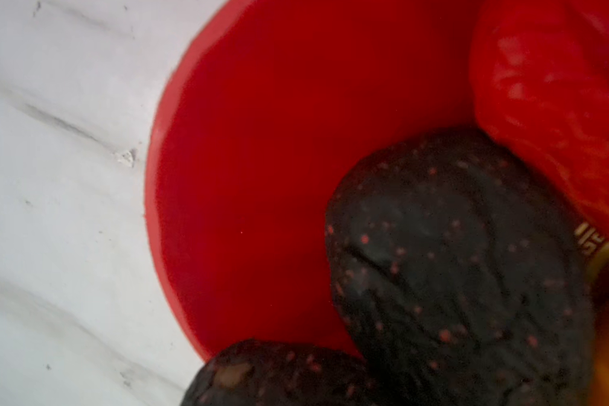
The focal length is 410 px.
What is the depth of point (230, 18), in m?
0.068
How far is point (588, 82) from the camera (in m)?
0.065
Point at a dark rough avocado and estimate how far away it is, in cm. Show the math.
Position in the image: (459, 269)
Edges: (347, 328), (586, 285)
Span in the image = sqrt((586 - 347)^2 + (328 - 285)^2) = 243 px
Real span ≈ 4.5 cm
Distance = focal length * real span / span in the image = 410 * 4.5 / 243 = 7.6 cm
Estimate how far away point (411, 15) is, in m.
0.078
